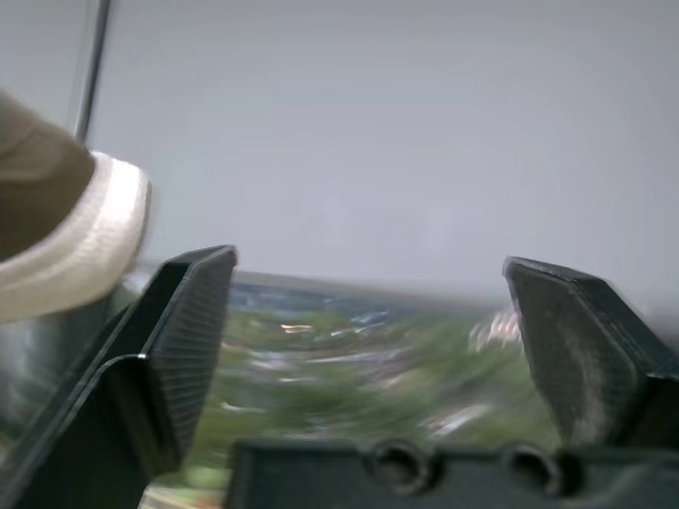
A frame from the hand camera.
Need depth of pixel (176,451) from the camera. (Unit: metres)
0.07
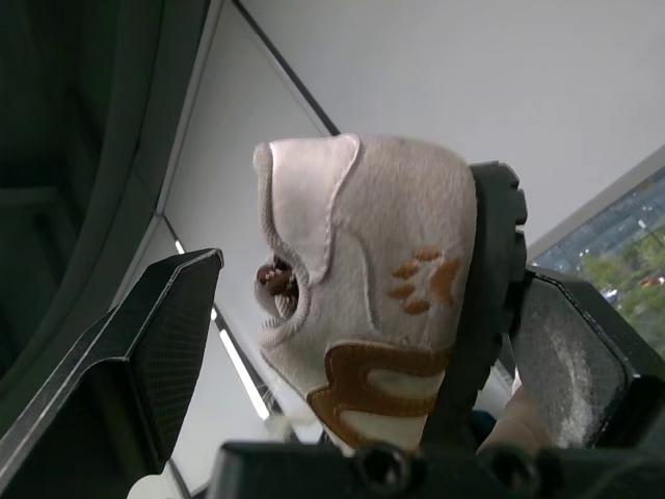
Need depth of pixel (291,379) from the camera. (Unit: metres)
0.10
